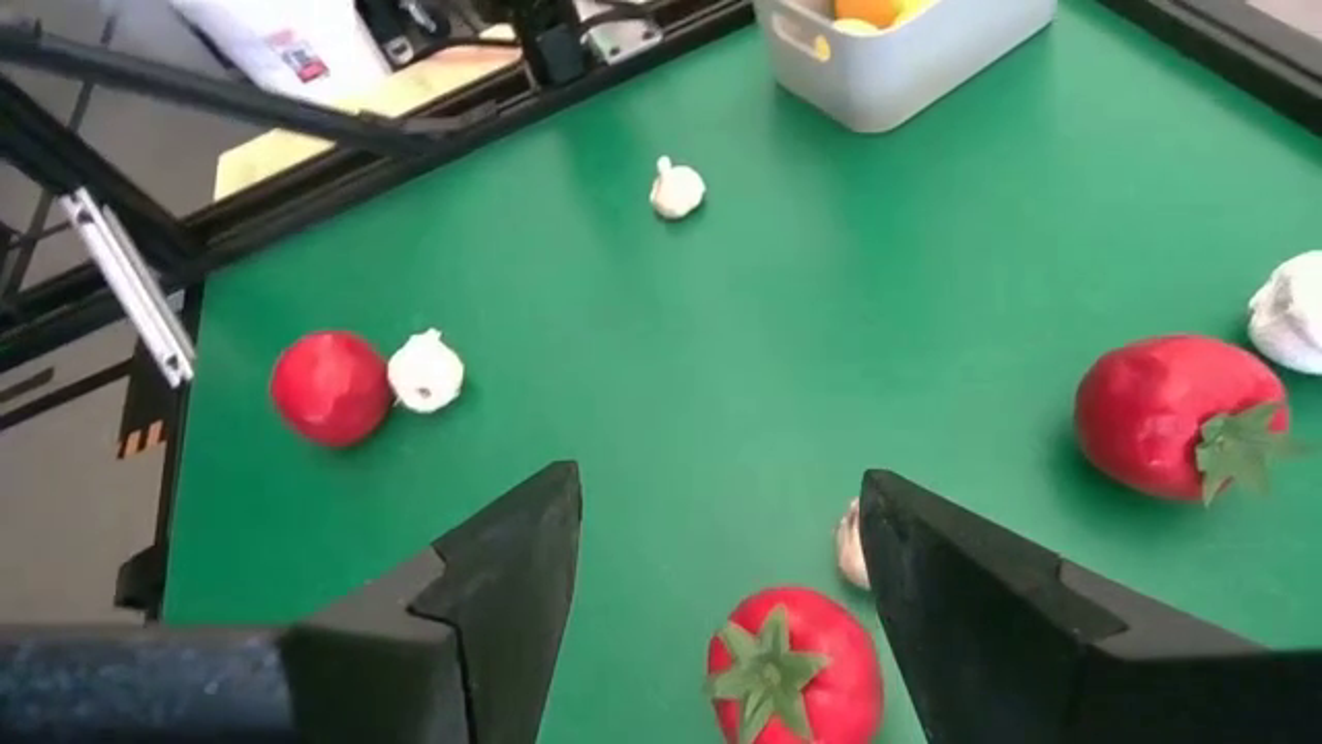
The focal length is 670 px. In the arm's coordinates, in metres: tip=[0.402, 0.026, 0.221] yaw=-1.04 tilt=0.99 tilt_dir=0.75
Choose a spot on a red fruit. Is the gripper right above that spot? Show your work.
Red fruit: pixel (792, 654)
Spot straight below the gripper: (835, 669)
Error right in the image ≈ -0.014 m
Error up in the image ≈ 0.005 m
Image right, in the arm's axes = (cos(yaw), sin(yaw)) = (cos(-1.04), sin(-1.04)) = (0.506, -0.862)
Image up, in the arm's axes = (-sin(yaw), cos(yaw)) = (0.862, 0.506)
Move = error right * image right + error up * image up = -0.014 * (0.506, -0.862) + 0.005 * (0.862, 0.506) = (-0.003, 0.015) m
Goal = tip + move = (0.402, 0.026) + (-0.003, 0.015) = (0.399, 0.041) m
Length of the move = sqrt((-0.003)^2 + 0.015^2) = 0.015 m
Lined up (within 0.02 m)? 0.015 < 0.02, so yes
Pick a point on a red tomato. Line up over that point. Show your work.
Red tomato: pixel (1182, 414)
Spot straight below the gripper: (835, 669)
Error right in the image ≈ 0.140 m
Error up in the image ≈ 0.082 m
Image right, in the arm's axes = (cos(yaw), sin(yaw)) = (cos(-1.04), sin(-1.04)) = (0.506, -0.862)
Image up, in the arm's axes = (-sin(yaw), cos(yaw)) = (0.862, 0.506)
Move = error right * image right + error up * image up = 0.140 * (0.506, -0.862) + 0.082 * (0.862, 0.506) = (0.142, -0.079) m
Goal = tip + move = (0.402, 0.026) + (0.142, -0.079) = (0.544, -0.053) m
Length of the move = sqrt(0.142^2 + (-0.079)^2) = 0.162 m
Lined up before moving (within 0.02 m)? 0.162 >= 0.02, so no
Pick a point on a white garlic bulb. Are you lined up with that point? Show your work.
White garlic bulb: pixel (676, 187)
Spot straight below the gripper: (835, 669)
Error right in the image ≈ -0.064 m
Error up in the image ≈ 0.306 m
Image right, in the arm's axes = (cos(yaw), sin(yaw)) = (cos(-1.04), sin(-1.04)) = (0.506, -0.862)
Image up, in the arm's axes = (-sin(yaw), cos(yaw)) = (0.862, 0.506)
Move = error right * image right + error up * image up = -0.064 * (0.506, -0.862) + 0.306 * (0.862, 0.506) = (0.231, 0.210) m
Goal = tip + move = (0.402, 0.026) + (0.231, 0.210) = (0.633, 0.236) m
Length of the move = sqrt(0.231^2 + 0.210^2) = 0.312 m
Lined up (within 0.02 m)? 0.312 >= 0.02, so no
